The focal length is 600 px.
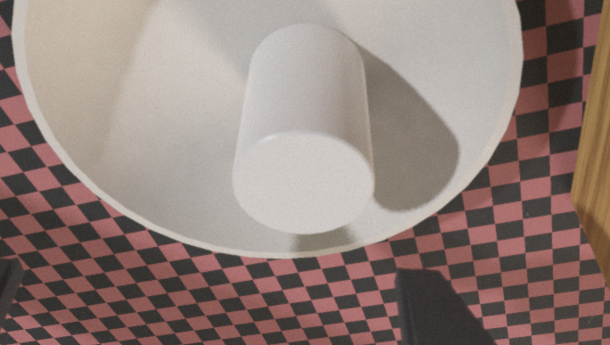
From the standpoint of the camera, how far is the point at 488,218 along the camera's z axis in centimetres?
22.9

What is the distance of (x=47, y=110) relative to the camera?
6.52 inches

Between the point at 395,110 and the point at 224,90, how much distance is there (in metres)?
0.054

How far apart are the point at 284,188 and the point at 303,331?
0.510 feet

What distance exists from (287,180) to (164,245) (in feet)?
0.384

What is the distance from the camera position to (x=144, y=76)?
18.2cm

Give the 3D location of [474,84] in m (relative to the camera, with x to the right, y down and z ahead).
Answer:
(0.047, -0.024, 0.166)

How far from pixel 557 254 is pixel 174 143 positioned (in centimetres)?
15.7

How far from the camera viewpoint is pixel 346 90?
0.152 m

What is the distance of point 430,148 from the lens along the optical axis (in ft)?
0.608

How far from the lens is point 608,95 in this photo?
173mm

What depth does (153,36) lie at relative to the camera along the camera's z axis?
0.175 metres

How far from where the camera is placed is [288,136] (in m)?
0.135

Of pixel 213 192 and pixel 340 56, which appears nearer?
pixel 340 56

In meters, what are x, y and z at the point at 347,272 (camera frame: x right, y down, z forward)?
(0.018, 0.042, 0.254)
